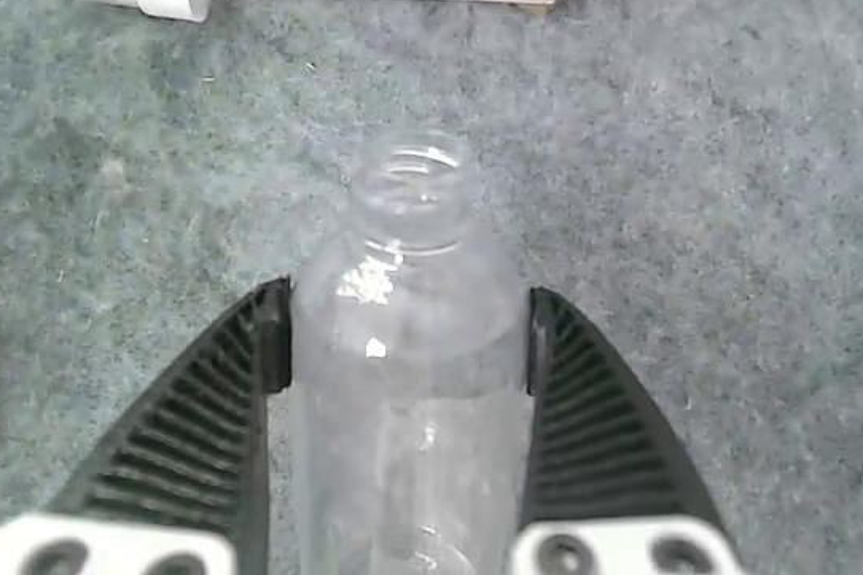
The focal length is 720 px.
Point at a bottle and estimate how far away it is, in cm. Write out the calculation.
Pixel: (410, 308)
Opposite edges: (293, 352), (524, 352)
Apparent size = 524 − 293 = 231 px
Actual size ≈ 4.3 cm
Distance = focal length × actual size ÷ apparent size = 720 × 4.3 ÷ 231 = 13.4 cm
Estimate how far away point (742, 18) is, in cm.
24.3
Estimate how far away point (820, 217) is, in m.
0.239
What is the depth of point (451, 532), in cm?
14.8
